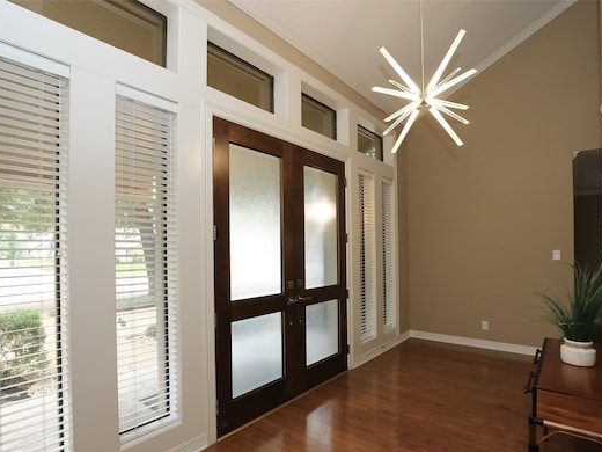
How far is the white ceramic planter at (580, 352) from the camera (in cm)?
205.7
